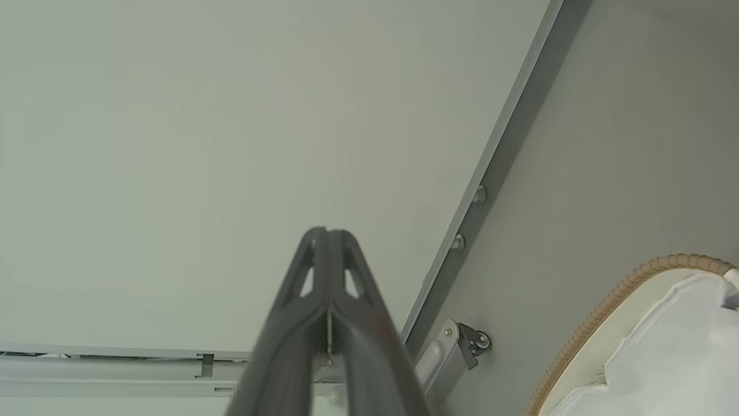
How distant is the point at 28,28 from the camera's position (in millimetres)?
480

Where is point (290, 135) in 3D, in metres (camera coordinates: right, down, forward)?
(-0.120, -0.110, 0.651)

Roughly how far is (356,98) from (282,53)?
12.6 centimetres

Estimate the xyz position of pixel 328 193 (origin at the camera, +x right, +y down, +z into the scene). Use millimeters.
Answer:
(-70, -23, 722)

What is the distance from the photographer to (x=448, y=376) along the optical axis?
35.60 inches

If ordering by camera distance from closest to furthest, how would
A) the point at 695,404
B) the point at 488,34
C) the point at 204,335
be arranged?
the point at 695,404
the point at 488,34
the point at 204,335

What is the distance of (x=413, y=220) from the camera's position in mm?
796

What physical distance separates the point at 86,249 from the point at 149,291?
0.14 meters

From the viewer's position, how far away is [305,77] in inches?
23.94

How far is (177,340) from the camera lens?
2.708ft

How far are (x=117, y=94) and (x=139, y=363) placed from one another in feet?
1.73

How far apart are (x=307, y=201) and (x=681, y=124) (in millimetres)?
501

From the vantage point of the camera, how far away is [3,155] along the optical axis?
1.793ft

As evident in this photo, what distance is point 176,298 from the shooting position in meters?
0.77

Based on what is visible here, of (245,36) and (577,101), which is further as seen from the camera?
(577,101)

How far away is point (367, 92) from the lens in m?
0.64

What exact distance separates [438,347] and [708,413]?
44.0 centimetres

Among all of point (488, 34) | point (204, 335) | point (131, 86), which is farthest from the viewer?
point (204, 335)

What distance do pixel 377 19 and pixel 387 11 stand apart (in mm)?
16

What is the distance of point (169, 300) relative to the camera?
0.77 meters

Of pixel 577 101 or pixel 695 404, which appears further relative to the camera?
pixel 577 101

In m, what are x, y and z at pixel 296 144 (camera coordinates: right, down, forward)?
(-0.113, -0.098, 0.660)
